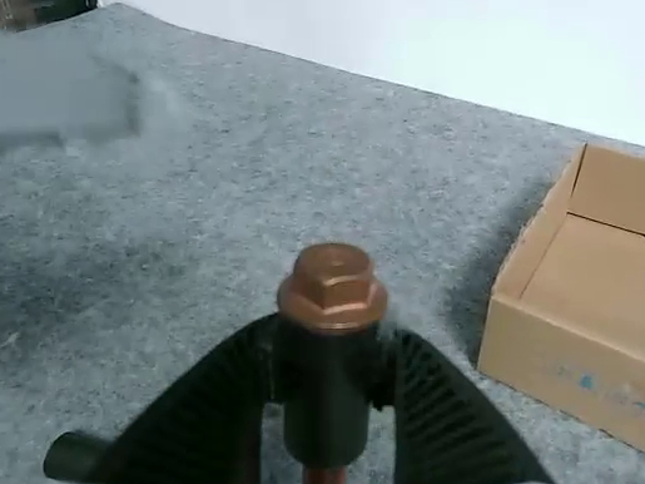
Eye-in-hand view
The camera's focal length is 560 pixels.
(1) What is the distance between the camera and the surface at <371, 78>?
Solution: Its depth is about 21.0 in.
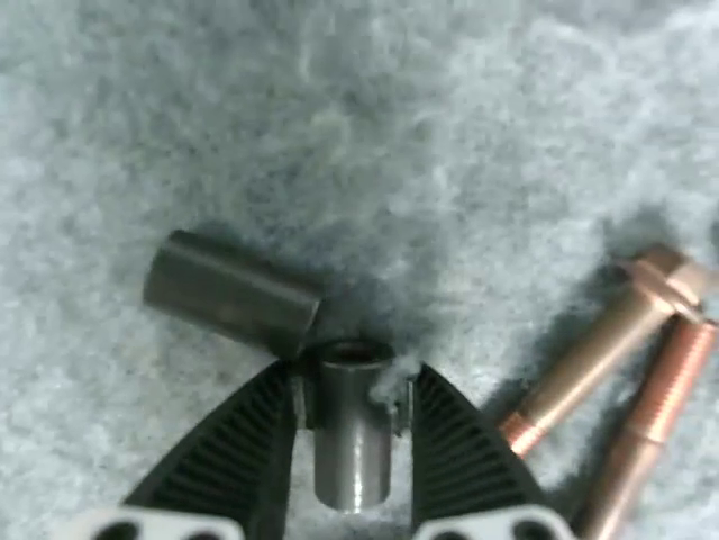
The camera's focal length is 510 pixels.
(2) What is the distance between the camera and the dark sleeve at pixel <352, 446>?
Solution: Its depth is about 4.4 in.
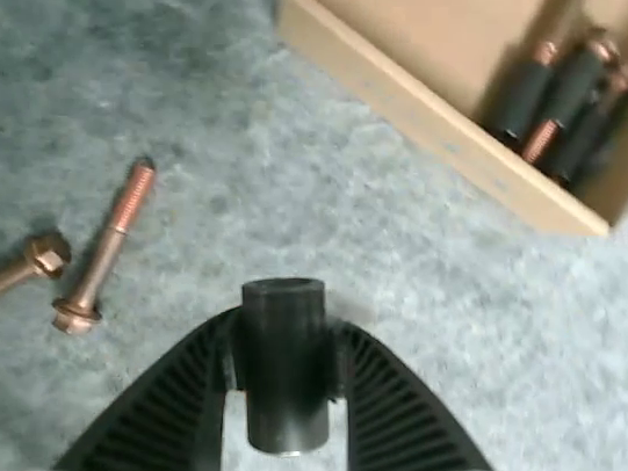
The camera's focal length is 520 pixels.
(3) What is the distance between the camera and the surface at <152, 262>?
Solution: Its depth is about 8.9 in.
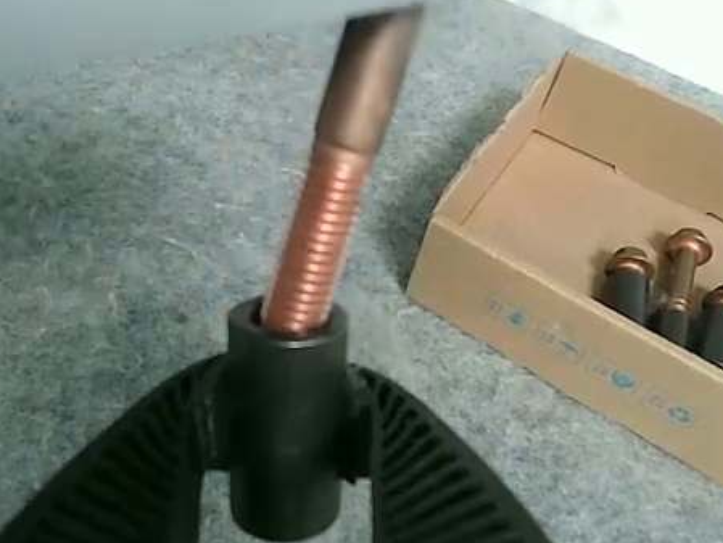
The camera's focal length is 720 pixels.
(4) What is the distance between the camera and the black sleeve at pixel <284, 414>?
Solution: Its depth is about 4.4 in.
